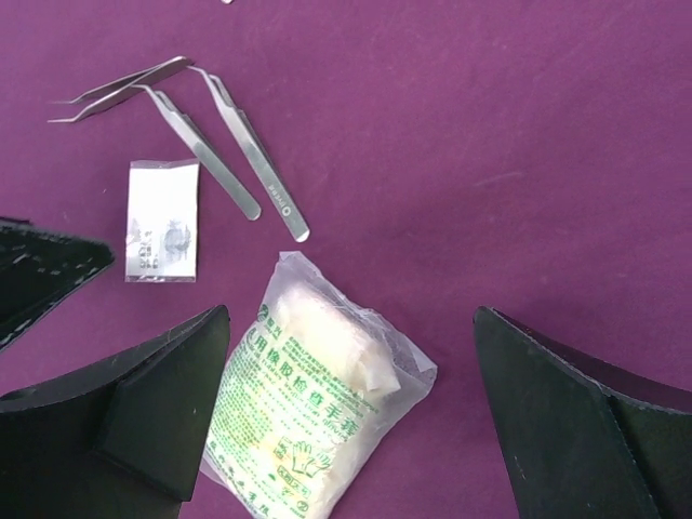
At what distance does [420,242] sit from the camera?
18.8cm

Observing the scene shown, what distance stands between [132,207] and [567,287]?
0.779 feet

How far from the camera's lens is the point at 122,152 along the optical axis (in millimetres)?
271

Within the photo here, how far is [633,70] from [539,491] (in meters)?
0.149

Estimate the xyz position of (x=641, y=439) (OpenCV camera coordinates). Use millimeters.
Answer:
(43, 26, 63)

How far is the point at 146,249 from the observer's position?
0.828ft

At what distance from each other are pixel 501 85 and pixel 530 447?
13.9 cm

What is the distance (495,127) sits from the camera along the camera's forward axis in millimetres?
175

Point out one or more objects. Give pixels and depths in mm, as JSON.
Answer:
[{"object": "glove packet", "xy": [314, 400], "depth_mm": 178}]

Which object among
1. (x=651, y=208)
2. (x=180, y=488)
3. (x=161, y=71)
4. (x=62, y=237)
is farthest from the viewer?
(x=161, y=71)

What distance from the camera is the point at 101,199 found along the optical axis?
27.9 centimetres

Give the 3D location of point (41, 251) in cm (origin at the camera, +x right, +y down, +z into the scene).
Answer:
(-12.7, -0.6, 17.0)

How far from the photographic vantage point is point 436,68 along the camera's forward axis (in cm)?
18.5

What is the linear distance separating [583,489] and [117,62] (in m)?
0.327

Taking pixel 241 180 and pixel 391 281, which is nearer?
pixel 391 281

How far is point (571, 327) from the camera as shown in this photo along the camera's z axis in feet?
0.530

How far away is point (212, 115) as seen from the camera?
239mm

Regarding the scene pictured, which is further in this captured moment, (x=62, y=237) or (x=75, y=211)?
(x=75, y=211)
